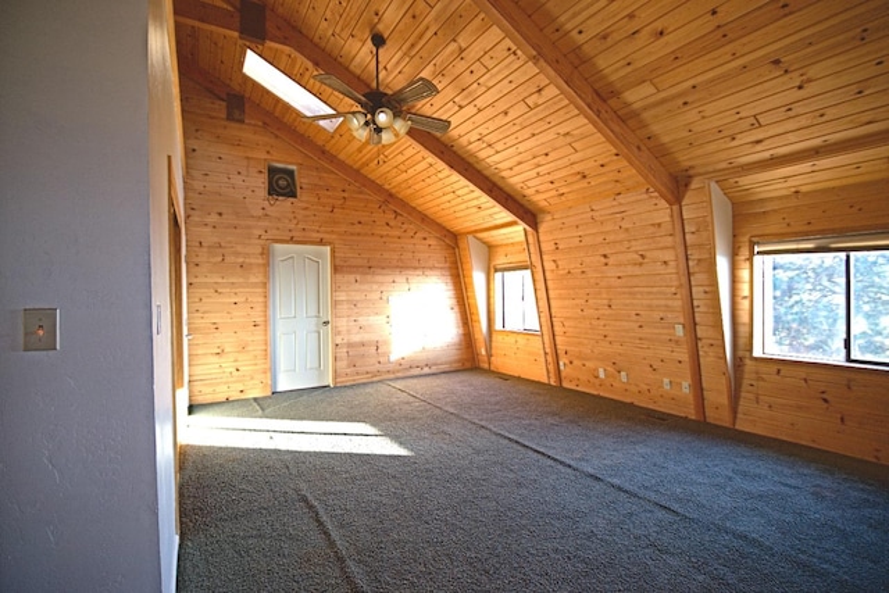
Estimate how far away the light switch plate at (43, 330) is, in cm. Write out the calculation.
Edge pixels: (40, 308), (40, 351)
Physical size ≈ 12.4 cm
Size in the image = 351 − 308 = 43 px
Focal length ≈ 460 px
Distance = focal length × physical size / size in the image = 460 × 12.4 / 43 = 132.7 cm
